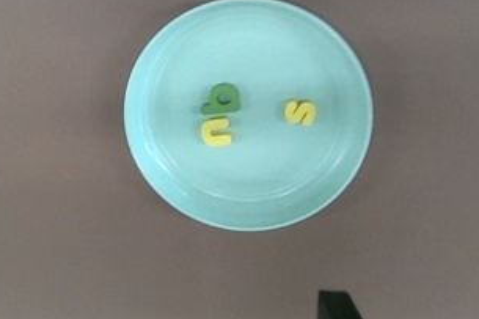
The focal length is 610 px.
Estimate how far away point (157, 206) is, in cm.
55.1
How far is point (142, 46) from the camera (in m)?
0.512
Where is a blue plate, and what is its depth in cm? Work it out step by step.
Pixel: (228, 143)
Edge pixels: (124, 113), (371, 113)
Apparent size = 371 - 124 = 247 px
True size ~ 19.9 cm
Distance from the camera = focal length * true size / apparent size = 610 * 19.9 / 247 = 49.1 cm
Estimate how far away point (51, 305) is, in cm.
59.6
